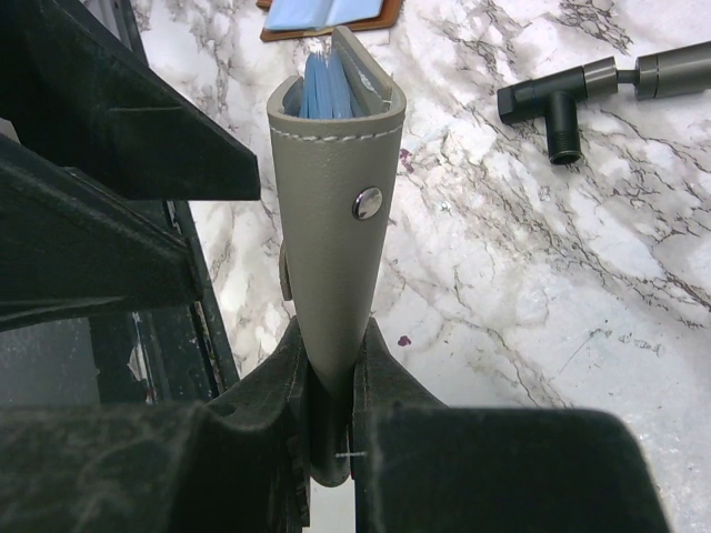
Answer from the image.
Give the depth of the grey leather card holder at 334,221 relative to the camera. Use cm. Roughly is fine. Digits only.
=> 8
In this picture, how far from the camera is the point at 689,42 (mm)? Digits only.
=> 288
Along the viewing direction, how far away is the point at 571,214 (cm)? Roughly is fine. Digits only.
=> 29
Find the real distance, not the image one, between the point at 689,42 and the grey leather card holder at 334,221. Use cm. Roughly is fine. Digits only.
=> 34
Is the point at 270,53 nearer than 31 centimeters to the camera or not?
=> no
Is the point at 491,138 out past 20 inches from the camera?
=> no
